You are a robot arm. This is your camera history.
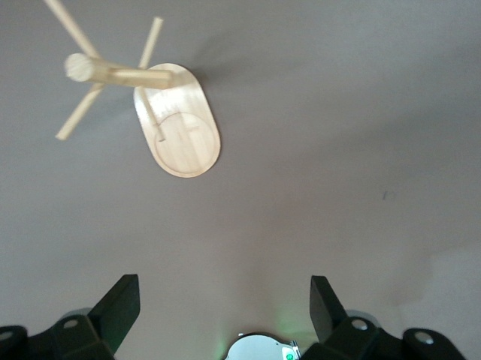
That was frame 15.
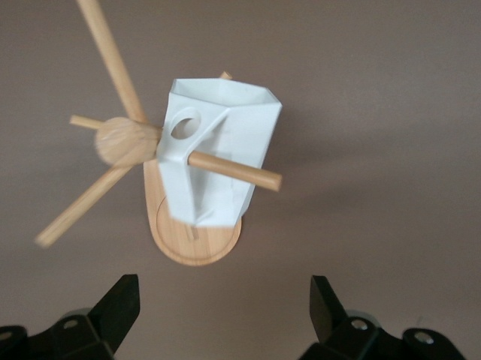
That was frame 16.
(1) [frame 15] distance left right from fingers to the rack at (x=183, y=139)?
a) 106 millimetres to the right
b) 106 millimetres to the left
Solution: b)
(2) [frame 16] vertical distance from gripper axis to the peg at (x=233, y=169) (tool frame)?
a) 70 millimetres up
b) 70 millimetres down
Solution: a)
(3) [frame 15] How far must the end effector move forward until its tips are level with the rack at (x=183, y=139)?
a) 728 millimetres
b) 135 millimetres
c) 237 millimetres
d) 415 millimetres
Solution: d)
